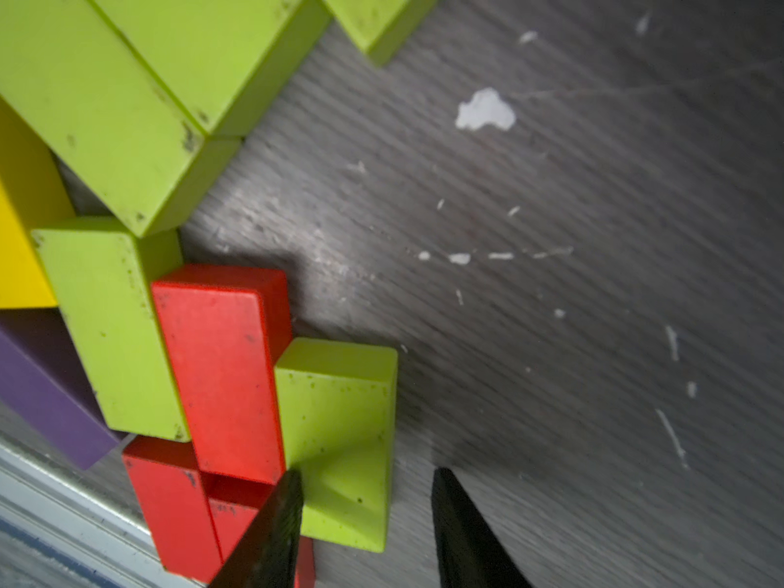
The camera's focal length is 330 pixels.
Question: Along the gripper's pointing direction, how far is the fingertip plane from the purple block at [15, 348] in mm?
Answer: About 15 millimeters.

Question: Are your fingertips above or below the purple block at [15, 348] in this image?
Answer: The fingertips appear below the purple block at [15, 348] in the image.

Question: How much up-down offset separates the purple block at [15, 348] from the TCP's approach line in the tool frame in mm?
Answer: 33 millimeters up relative to the gripper axis.

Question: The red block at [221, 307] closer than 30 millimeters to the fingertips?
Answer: no

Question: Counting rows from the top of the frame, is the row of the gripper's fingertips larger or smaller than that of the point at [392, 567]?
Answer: The row number is smaller for the gripper's fingertips.

